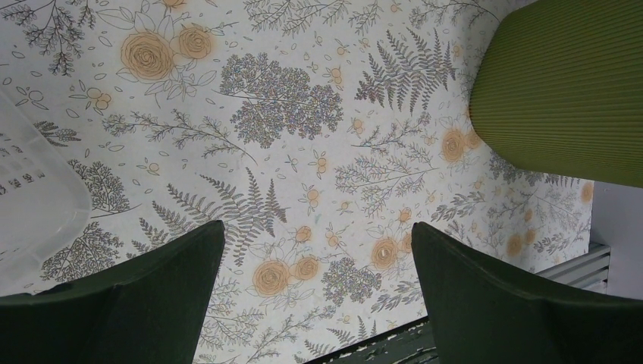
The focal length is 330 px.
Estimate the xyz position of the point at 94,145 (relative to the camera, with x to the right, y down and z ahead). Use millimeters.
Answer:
(-186, -32, 262)

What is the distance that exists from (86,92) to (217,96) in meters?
0.100

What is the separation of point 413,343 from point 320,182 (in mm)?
275

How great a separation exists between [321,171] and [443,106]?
0.633 ft

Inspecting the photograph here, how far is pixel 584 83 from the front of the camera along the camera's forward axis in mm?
309

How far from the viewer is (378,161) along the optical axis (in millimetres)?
387

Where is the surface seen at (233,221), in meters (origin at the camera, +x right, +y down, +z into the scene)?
(-0.088, 0.035, 0.320)

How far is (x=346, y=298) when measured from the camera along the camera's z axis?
391 millimetres

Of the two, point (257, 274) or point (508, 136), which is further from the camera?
point (508, 136)

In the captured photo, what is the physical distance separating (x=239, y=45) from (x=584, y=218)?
0.684 meters

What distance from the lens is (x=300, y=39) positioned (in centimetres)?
32.7

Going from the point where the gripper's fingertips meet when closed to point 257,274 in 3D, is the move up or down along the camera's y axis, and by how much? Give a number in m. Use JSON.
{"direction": "down", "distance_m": 0.073}

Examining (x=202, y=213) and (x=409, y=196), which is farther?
(x=409, y=196)

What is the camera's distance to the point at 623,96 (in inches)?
11.15

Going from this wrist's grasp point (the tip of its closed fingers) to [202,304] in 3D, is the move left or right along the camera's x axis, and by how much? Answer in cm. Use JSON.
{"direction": "left", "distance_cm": 4.4}

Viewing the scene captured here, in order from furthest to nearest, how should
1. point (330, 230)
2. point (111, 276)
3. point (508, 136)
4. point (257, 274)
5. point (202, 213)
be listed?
point (508, 136), point (330, 230), point (257, 274), point (202, 213), point (111, 276)

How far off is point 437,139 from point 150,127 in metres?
0.332

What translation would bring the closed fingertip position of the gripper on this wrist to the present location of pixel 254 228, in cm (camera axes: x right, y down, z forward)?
(-6.7, 2.5, 18.1)

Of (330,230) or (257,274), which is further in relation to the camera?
(330,230)

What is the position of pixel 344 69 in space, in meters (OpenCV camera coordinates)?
(0.023, -0.126, 0.352)

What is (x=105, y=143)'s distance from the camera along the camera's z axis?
0.871 ft

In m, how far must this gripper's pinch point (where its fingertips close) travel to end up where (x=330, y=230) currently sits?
0.223

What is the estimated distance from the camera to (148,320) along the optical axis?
0.279 ft

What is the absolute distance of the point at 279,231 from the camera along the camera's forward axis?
1.125ft

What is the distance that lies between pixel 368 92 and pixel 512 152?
225 mm

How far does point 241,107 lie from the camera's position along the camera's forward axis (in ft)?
1.016

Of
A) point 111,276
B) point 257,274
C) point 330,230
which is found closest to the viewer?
point 111,276
